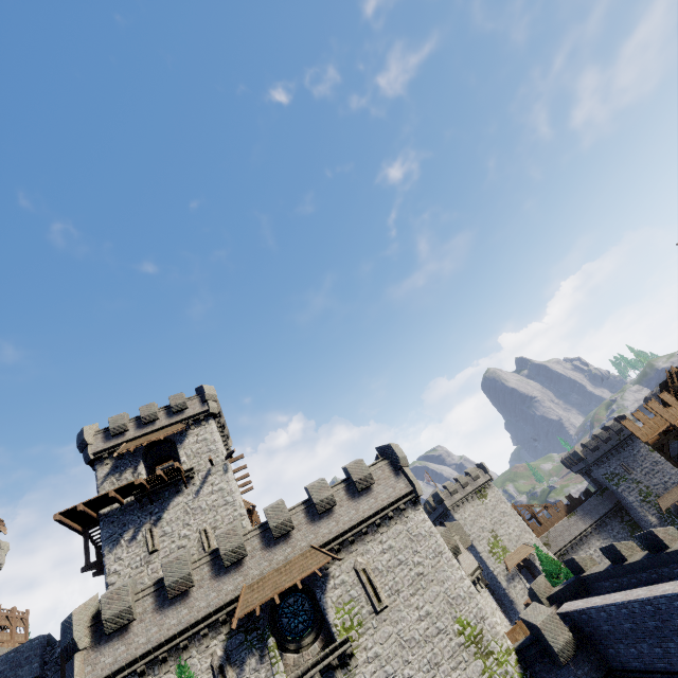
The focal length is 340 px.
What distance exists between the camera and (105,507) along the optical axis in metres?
26.3

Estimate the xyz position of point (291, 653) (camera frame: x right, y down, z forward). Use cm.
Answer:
(-252, 1679, 1812)

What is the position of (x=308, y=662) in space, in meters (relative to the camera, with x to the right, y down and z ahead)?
(-1.55, 16.65, 17.44)

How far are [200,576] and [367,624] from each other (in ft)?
31.7

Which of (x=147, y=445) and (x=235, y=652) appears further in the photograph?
(x=147, y=445)

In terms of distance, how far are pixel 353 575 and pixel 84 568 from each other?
20.5 metres

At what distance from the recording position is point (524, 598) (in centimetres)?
4675

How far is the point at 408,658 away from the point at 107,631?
50.8ft

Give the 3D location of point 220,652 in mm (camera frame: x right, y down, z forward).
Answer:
(-6060, 16059, 17391)

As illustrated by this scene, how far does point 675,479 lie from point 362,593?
60880mm

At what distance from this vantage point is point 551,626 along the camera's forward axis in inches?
699

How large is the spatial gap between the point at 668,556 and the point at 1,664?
44445mm

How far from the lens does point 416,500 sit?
23.5m

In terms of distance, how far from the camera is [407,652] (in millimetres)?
18000

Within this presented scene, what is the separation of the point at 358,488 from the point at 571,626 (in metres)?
13.2

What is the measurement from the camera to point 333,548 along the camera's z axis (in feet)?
68.8

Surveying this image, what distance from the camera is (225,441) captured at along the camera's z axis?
1447 inches

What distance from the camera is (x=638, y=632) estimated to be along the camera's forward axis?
596 inches

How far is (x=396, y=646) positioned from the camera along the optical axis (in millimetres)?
18109

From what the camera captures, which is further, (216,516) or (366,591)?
(216,516)

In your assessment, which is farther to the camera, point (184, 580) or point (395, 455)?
point (395, 455)
